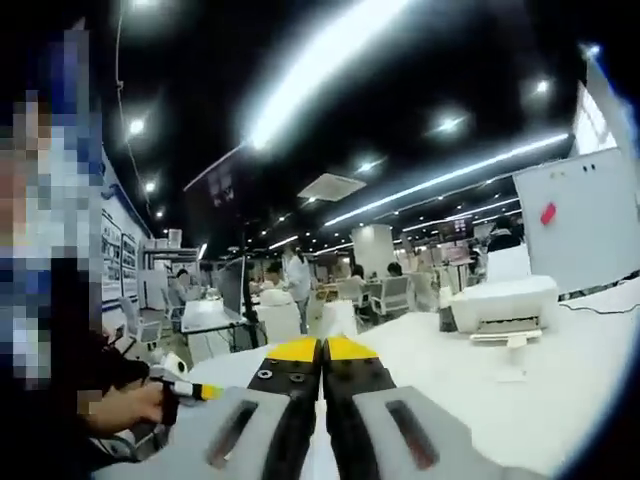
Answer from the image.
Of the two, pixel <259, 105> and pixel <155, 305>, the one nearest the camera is pixel <259, 105>.
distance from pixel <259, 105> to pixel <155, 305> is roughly 402cm
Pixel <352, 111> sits 211cm from the camera.
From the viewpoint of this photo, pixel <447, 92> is 171cm away.
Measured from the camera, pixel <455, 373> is 36cm away.
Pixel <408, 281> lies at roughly 268cm from the camera.
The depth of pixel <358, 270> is 393cm.
